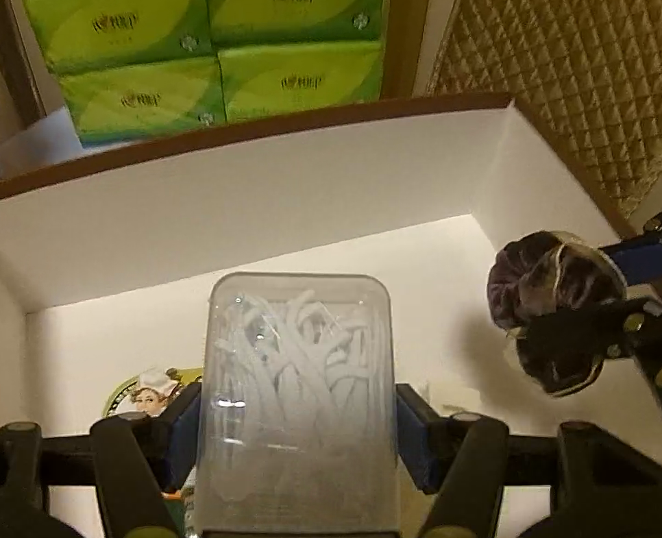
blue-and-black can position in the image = No blue-and-black can in this image
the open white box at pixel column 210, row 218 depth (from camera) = 29.9 centimetres
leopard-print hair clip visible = No
